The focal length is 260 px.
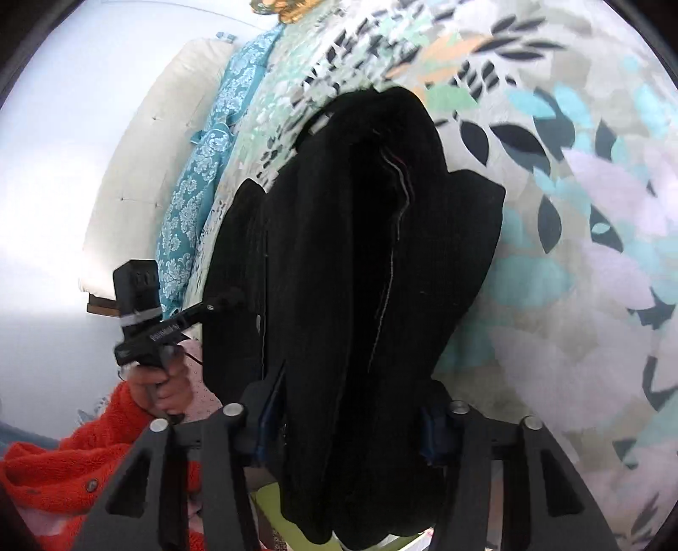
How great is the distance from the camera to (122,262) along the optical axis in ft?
2.60

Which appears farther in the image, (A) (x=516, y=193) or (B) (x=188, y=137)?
(B) (x=188, y=137)

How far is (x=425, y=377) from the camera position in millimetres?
90

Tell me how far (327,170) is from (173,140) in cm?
130.2

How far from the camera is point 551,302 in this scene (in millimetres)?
75

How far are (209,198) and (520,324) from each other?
0.89 metres

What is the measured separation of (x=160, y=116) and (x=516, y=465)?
1.51m

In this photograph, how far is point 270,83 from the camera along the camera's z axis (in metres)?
0.58

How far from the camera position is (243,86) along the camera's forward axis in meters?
0.76

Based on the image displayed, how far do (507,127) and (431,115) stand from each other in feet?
0.20

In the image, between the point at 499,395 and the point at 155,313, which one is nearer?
the point at 499,395

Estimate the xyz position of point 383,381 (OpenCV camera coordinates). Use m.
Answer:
(0.015, 0.032, 0.089)

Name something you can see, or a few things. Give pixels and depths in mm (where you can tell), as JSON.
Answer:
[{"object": "bedspread", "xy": [572, 254]}, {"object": "pants", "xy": [360, 254]}, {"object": "blue patterned pillow", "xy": [204, 170], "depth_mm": 772}]

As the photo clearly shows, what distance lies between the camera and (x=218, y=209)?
26.30 inches

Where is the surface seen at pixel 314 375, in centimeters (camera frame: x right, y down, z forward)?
(-1.0, 2.8, 8.4)

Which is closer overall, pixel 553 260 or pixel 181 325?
pixel 553 260

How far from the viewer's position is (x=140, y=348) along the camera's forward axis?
200 mm

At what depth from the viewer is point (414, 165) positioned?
9.6 centimetres
